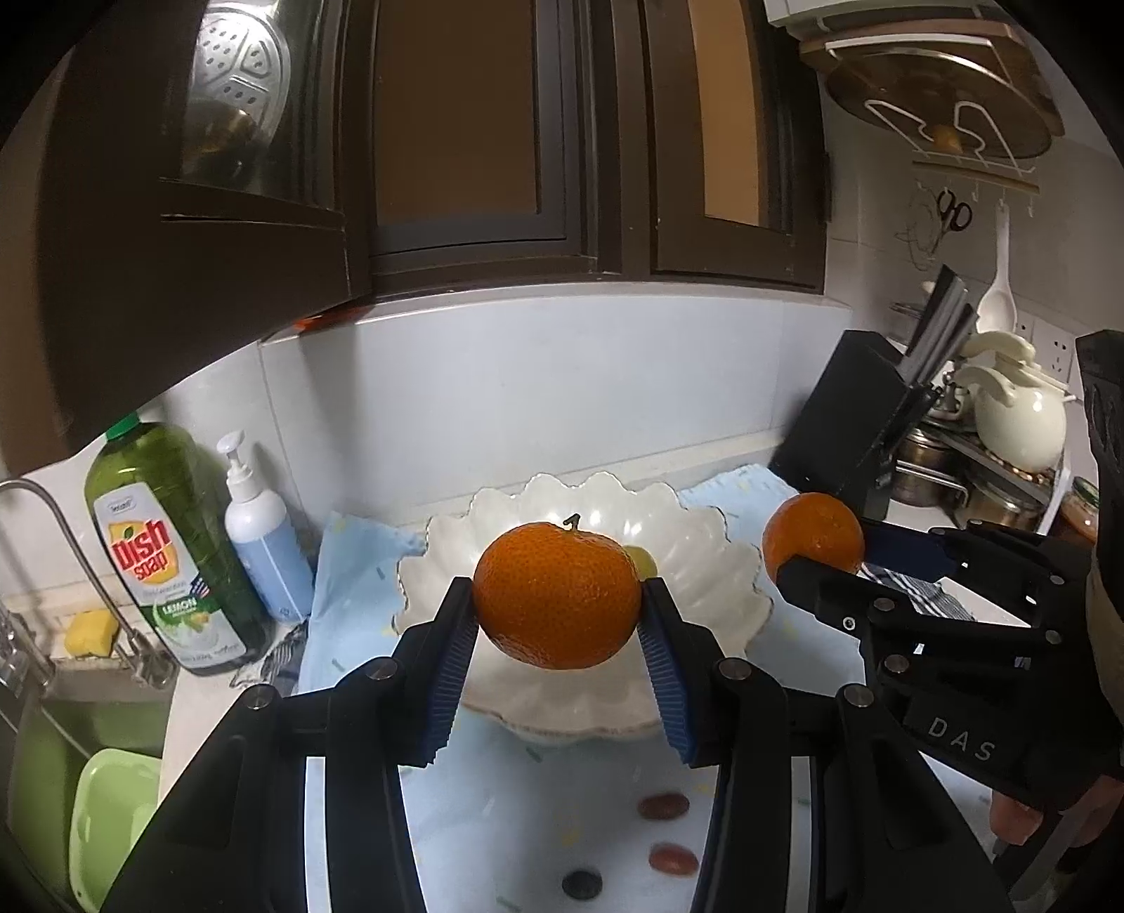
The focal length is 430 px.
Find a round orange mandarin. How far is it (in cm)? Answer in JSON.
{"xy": [559, 595], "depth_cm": 10.0}
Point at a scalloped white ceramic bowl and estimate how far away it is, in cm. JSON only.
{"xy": [731, 562], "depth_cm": 33.9}
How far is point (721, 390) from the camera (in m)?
0.501
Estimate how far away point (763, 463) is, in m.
0.564
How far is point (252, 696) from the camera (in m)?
0.060
